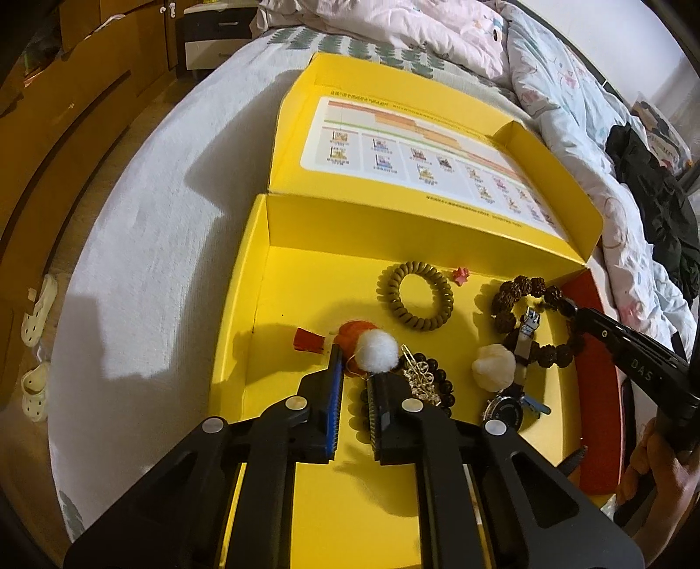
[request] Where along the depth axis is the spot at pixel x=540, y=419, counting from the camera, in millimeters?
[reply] About 175 millimeters.
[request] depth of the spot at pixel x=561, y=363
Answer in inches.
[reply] About 6.9 inches.
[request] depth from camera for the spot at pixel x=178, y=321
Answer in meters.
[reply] About 0.149 meters.
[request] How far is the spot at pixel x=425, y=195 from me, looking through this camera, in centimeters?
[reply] About 18.7 centimeters.
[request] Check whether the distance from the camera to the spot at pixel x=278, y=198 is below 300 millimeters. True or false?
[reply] True.
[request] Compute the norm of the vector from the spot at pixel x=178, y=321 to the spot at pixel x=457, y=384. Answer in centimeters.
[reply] About 19.9 centimeters.
